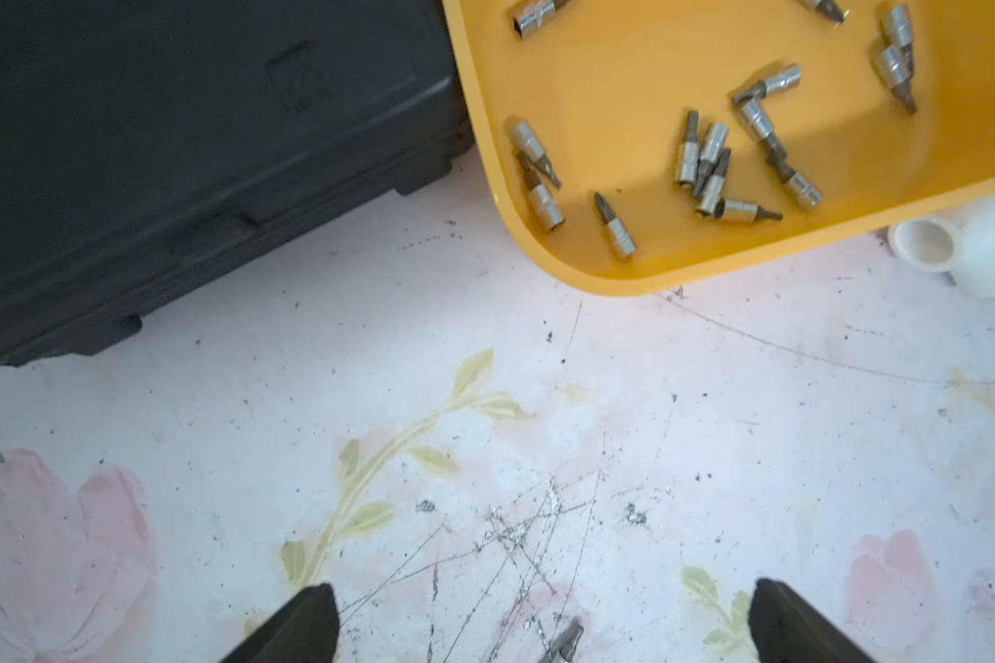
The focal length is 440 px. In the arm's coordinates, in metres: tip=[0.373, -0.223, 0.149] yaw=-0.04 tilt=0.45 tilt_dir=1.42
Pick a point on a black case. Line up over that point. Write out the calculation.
Black case: pixel (159, 149)
Spot straight below the gripper: (530, 459)
Error right in the image ~ -0.128 m
Error up in the image ~ 0.119 m
Image right, in the arm's axes = (cos(yaw), sin(yaw)) = (cos(-0.04), sin(-0.04)) = (0.999, -0.040)
Image up, in the arm's axes = (-sin(yaw), cos(yaw)) = (0.040, 0.999)
Move = error right * image right + error up * image up = -0.128 * (0.999, -0.040) + 0.119 * (0.040, 0.999) = (-0.123, 0.124) m
Goal = tip + move = (0.373, -0.223) + (-0.123, 0.124) = (0.250, -0.099) m
Length of the move = sqrt((-0.123)**2 + 0.124**2) = 0.175 m
Lined up to begin with (within 0.02 m)? 0.175 >= 0.02, so no
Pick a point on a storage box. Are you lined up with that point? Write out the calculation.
Storage box: pixel (705, 267)
Spot straight below the gripper: (530, 459)
Error right in the image ~ 0.065 m
Error up in the image ~ 0.082 m
Image right, in the arm's axes = (cos(yaw), sin(yaw)) = (cos(-0.04), sin(-0.04)) = (0.999, -0.040)
Image up, in the arm's axes = (-sin(yaw), cos(yaw)) = (0.040, 0.999)
Move = error right * image right + error up * image up = 0.065 * (0.999, -0.040) + 0.082 * (0.040, 0.999) = (0.068, 0.079) m
Goal = tip + move = (0.373, -0.223) + (0.068, 0.079) = (0.441, -0.144) m
Length of the move = sqrt(0.068**2 + 0.079**2) = 0.104 m
Lined up (within 0.02 m)? 0.104 >= 0.02, so no
